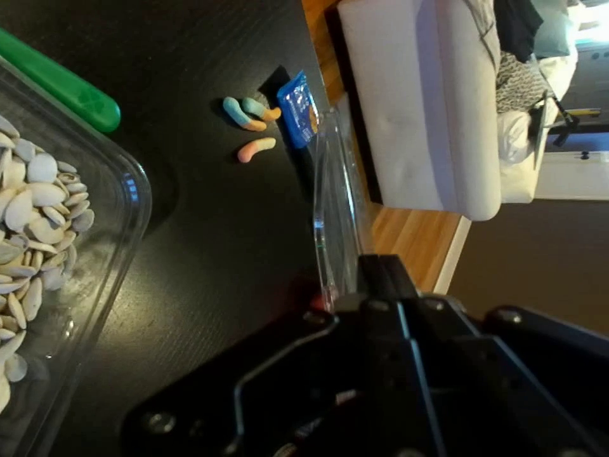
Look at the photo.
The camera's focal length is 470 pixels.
Tell me the distance from the camera to the spot at pixel (x=435, y=307). A rough figure will do. Reply in plain English. About 13 centimeters.
Is the spot at pixel (x=449, y=235) or is the spot at pixel (x=481, y=147) the farther one from the camera? Reply in plain English. The spot at pixel (x=449, y=235) is farther.
Could you estimate how far the spot at pixel (x=358, y=307) is from the camera? A rough figure will do. Reply in plain English. I'd say 13 centimeters.
Could you tell me how far apart the spot at pixel (x=198, y=131) and the spot at pixel (x=502, y=39) really are? A rough figure will do. Reply in plain English. Roughly 192 centimeters in a straight line.
what depth is the spot at pixel (x=502, y=39) at
A rough figure will do. Reply in plain English. It's 191 centimeters away.
Is the spot at pixel (x=281, y=285) or the spot at pixel (x=198, y=131) the nearer one? Reply in plain English. The nearer one is the spot at pixel (x=198, y=131).
